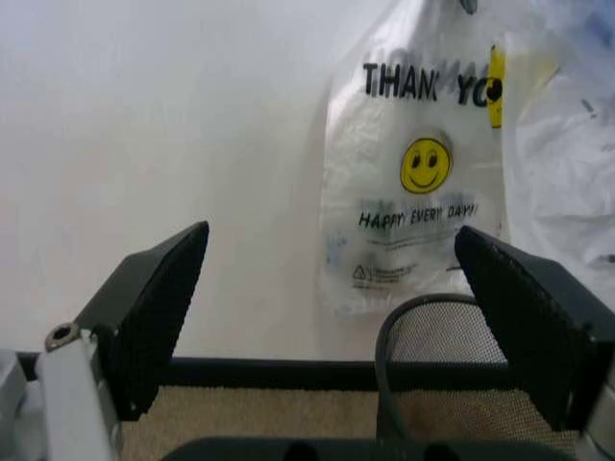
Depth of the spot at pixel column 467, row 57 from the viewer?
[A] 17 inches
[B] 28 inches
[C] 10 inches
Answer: A
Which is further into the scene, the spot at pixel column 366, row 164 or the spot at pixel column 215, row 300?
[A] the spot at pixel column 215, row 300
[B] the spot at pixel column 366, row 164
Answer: A
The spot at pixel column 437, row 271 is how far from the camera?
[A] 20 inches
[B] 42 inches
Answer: A
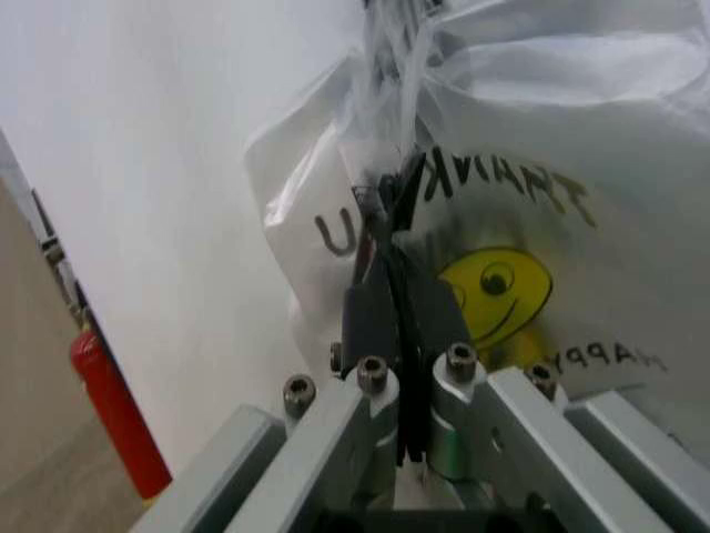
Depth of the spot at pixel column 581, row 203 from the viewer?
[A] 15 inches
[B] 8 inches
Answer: B
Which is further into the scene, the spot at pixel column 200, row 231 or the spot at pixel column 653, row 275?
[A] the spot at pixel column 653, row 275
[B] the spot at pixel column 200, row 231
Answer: B
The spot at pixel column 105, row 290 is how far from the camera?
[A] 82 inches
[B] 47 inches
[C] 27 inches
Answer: C
